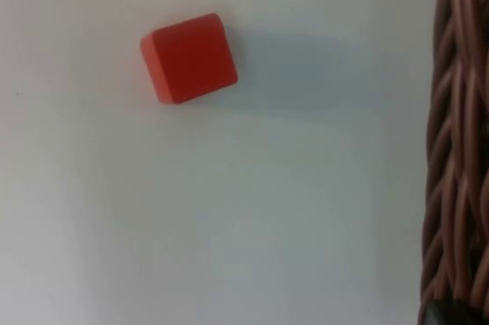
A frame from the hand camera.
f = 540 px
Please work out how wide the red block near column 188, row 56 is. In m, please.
0.035
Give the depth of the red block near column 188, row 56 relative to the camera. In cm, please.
21.7
